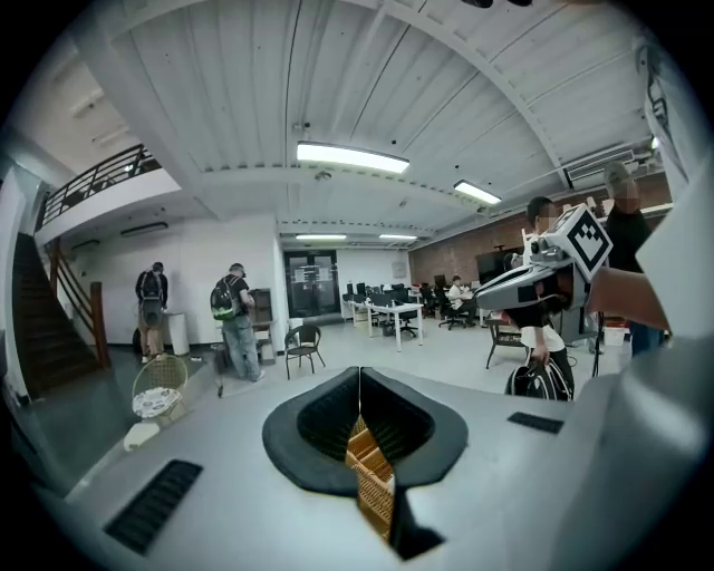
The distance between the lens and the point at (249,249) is 2.90 meters.
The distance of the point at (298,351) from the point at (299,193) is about 2.60 meters.
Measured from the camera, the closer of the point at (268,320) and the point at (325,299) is the point at (268,320).
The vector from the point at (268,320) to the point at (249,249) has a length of 1.43 meters.
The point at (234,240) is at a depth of 2.80 meters.
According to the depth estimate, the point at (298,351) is 2.15 meters from the camera.
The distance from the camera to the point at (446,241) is 4.95 meters.
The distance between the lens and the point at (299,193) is 2.68 meters.
